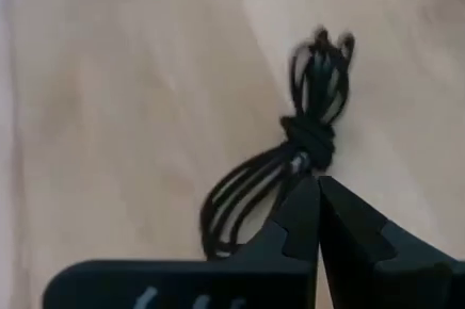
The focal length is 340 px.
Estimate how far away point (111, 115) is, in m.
0.240
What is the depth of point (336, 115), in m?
0.207
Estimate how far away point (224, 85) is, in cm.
23.6
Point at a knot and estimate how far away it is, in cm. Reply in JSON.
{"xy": [309, 134], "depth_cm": 18.9}
